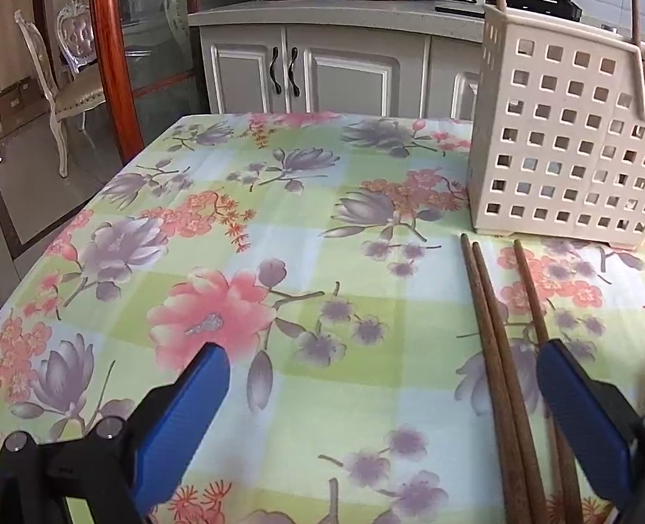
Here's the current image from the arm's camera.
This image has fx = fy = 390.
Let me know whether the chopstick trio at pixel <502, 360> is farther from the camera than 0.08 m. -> yep
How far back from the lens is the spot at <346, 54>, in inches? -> 30.0 in
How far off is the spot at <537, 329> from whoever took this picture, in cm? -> 18.3 cm
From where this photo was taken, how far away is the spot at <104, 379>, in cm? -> 18.3 cm
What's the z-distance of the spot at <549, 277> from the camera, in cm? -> 21.4 cm
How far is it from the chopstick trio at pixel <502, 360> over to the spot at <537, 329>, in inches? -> 1.2 in
